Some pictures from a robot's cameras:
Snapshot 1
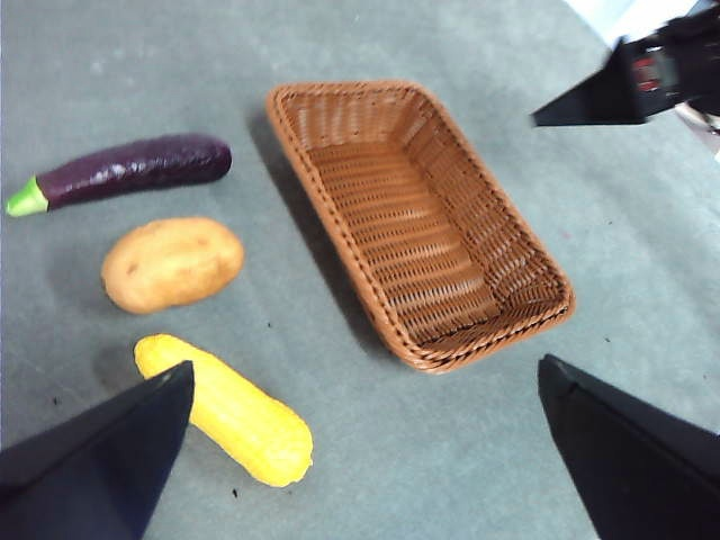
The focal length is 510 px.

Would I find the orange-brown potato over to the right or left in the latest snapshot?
left
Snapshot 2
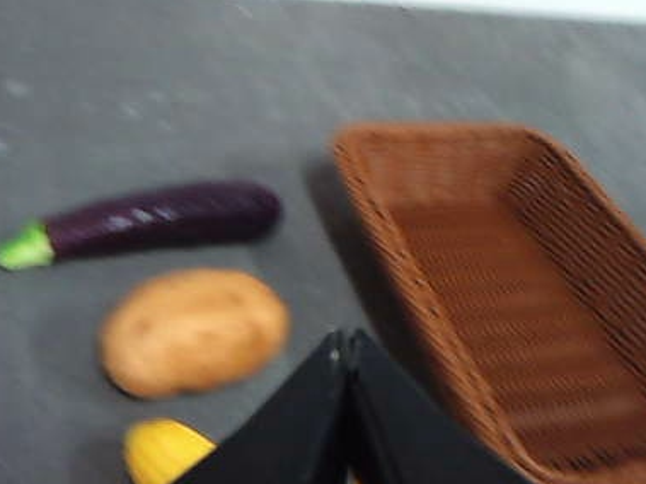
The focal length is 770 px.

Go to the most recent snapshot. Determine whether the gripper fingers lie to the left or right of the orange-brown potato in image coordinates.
right
